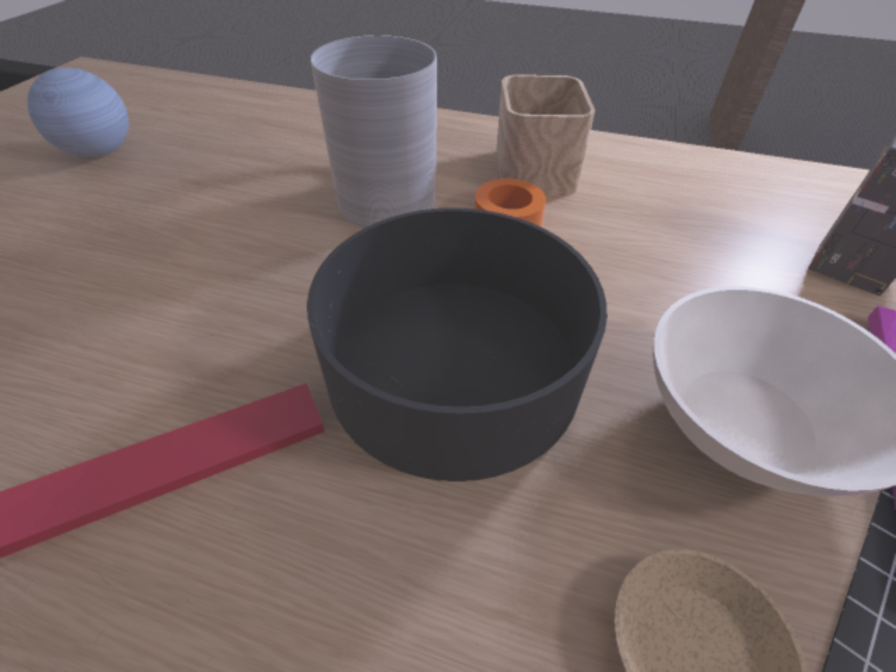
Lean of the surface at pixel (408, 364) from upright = 90°
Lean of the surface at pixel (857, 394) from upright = 33°
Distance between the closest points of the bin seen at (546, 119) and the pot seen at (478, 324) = 4.4 inches
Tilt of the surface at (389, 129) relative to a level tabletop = 89°
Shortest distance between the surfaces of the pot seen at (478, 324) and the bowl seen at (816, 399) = 0.9 inches
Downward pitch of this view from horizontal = 47°
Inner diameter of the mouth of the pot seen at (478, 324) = 5.2 inches
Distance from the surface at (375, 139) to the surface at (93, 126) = 9.8 inches
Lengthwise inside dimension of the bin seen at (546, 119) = 2.7 inches
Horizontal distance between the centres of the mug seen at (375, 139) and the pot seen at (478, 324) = 6.7 inches
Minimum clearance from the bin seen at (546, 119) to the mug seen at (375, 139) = 2.1 inches
